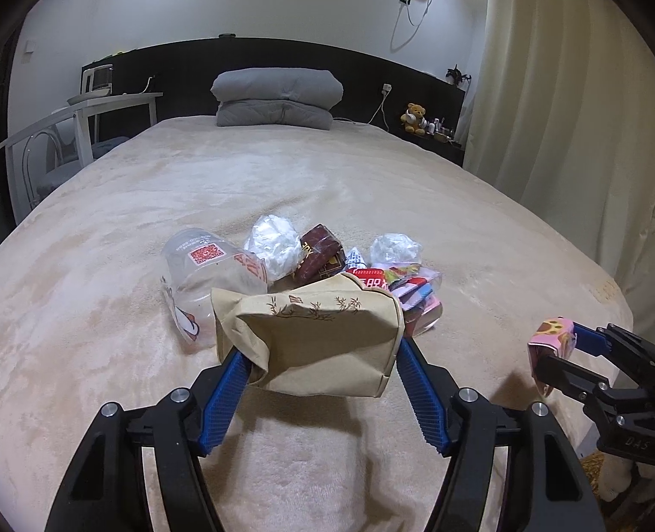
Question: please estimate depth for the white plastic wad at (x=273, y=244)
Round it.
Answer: 21 cm

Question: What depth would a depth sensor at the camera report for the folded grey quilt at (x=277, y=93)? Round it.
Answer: 111 cm

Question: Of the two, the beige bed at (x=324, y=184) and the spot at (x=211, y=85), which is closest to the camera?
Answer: The beige bed at (x=324, y=184)

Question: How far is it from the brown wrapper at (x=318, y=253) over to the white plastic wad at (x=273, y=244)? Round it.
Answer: 4 cm

